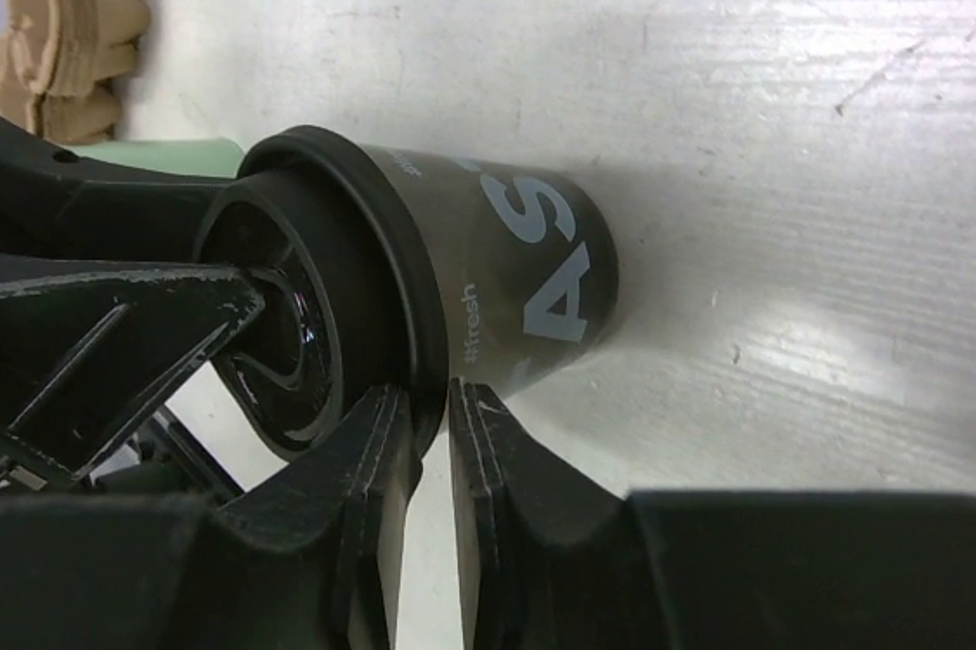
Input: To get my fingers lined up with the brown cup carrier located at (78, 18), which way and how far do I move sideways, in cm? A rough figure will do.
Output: Left 23 centimetres.
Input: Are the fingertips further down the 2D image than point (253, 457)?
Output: No.
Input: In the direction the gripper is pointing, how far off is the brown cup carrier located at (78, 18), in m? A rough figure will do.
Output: 0.34 metres.
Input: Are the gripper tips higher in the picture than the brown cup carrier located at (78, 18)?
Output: No.
